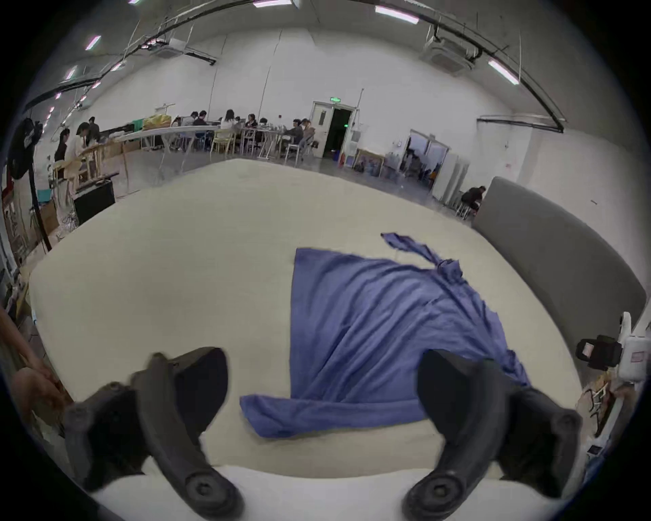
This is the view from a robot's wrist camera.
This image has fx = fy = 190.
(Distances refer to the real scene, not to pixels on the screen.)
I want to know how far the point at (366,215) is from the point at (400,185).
639.6 cm
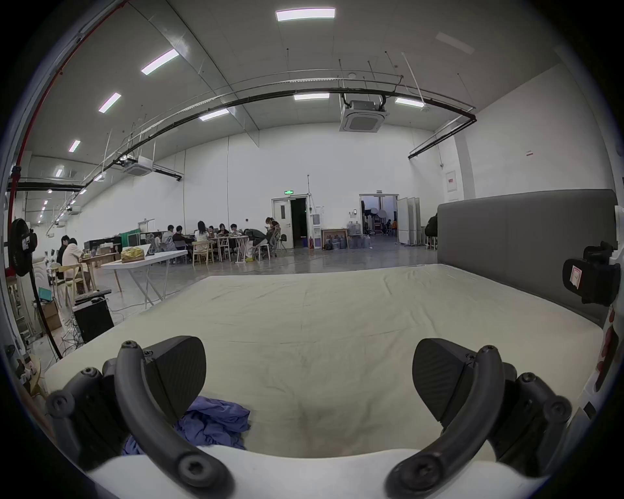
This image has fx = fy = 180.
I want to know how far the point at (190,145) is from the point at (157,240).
510.8 cm
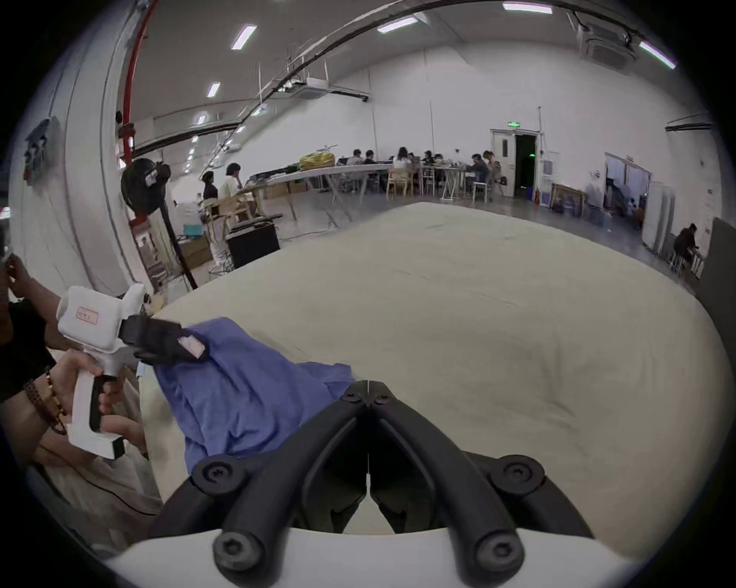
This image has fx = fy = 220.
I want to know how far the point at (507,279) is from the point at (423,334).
27.0 cm
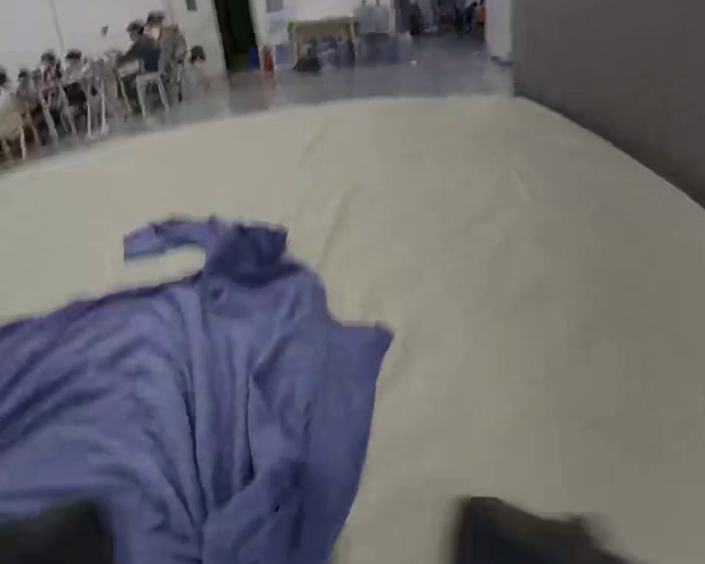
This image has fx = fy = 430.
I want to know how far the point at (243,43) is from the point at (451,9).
383.5 cm
